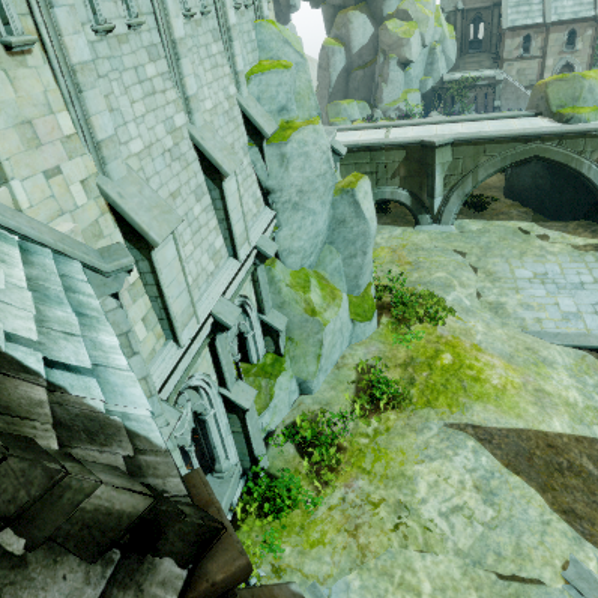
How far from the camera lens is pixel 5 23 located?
6079 millimetres

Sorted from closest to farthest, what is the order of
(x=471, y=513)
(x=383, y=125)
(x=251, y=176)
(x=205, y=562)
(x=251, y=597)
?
(x=205, y=562) → (x=251, y=597) → (x=471, y=513) → (x=251, y=176) → (x=383, y=125)

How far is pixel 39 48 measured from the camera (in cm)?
653

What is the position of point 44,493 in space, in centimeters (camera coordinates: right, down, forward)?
(-122, 93, 229)

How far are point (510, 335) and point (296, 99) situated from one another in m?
11.3

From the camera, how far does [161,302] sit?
8.74 m

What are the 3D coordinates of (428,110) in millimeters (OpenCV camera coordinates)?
(14120, -20693, 52438)

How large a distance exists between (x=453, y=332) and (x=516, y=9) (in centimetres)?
4501

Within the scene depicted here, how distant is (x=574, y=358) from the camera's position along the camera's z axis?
17.3 meters

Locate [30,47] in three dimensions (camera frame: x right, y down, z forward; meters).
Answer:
(-3.59, -3.37, 6.23)

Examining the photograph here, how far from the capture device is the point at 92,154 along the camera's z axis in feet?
24.5

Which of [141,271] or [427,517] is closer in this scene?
[141,271]

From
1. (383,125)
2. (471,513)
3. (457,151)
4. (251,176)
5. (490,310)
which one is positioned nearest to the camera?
(471,513)

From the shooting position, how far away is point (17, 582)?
2.11 meters

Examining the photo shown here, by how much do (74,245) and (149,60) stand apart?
4.81 metres

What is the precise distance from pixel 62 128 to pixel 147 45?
3218 mm

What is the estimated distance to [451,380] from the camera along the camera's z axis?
608 inches

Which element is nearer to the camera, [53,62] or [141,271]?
[53,62]

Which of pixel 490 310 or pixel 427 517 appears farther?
pixel 490 310

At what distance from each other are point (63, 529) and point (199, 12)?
11.7 m

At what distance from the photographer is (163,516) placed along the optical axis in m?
2.62

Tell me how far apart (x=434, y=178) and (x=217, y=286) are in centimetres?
1739

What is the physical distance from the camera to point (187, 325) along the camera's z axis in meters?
9.42
